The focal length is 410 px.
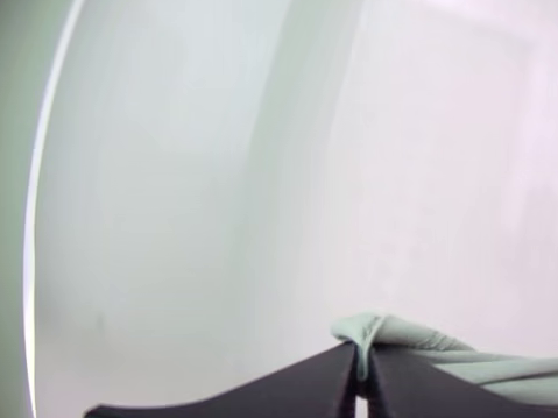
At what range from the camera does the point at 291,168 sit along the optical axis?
64.7 cm

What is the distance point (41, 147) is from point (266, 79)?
0.484 metres

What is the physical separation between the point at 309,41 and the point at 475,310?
54.1 cm

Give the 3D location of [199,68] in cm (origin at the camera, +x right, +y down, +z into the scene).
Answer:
(-14.3, -24.1, 65.6)

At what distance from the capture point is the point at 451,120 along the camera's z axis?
1.989ft

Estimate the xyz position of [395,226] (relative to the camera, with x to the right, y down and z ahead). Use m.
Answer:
(0.187, 0.027, 0.631)

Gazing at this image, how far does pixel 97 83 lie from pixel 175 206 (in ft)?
0.965

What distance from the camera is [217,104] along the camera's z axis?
25.85 inches

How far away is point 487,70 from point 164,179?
0.580 meters

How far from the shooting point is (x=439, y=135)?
24.04 inches

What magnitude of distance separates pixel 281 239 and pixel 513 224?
0.395m

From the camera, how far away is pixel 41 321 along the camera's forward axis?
0.760 meters

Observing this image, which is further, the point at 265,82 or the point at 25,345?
the point at 25,345

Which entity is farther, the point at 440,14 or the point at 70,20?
the point at 70,20

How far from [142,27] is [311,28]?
31.3 centimetres

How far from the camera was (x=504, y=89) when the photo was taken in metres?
0.587

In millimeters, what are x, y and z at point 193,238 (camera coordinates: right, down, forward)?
(-146, 47, 679)

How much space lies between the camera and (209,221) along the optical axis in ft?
2.208

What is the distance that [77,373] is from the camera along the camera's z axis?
2.482ft

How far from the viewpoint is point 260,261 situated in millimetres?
665
